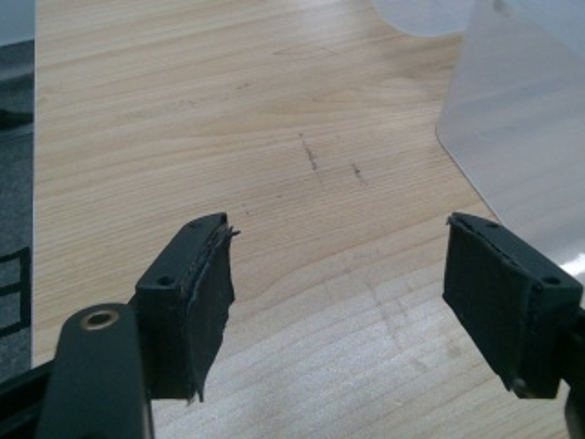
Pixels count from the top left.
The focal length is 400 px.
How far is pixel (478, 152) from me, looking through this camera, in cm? I'd say 19.9 cm.
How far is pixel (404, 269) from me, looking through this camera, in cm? I'd say 18.5 cm.
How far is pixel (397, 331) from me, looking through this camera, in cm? I'd say 16.9 cm.
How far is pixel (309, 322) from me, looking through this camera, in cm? I'd say 17.3 cm.
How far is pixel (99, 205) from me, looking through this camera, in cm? I'd say 21.1 cm.
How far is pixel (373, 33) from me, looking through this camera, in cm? I'd say 28.9 cm.
